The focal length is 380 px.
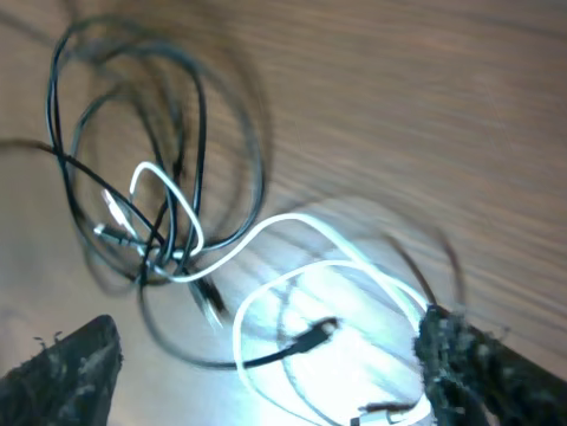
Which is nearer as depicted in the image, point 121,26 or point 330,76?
point 330,76

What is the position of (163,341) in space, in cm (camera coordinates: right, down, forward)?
(-10.0, 10.7, 31.3)

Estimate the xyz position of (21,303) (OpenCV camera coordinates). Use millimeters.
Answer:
(-305, 106, 422)

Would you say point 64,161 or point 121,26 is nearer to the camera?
point 121,26

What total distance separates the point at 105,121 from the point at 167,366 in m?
0.216

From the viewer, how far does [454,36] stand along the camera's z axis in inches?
7.60

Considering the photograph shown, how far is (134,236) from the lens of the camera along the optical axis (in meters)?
0.318

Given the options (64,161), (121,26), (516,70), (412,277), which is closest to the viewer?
(516,70)

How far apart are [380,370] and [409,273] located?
61 mm

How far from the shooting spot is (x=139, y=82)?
29.6 centimetres

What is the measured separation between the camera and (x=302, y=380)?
254mm

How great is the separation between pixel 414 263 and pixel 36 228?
1.248 ft

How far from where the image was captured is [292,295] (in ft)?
0.823

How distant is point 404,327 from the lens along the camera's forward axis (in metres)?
0.219

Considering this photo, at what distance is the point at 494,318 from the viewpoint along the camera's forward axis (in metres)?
0.198

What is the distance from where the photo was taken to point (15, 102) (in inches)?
15.16

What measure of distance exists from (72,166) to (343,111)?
0.266 m
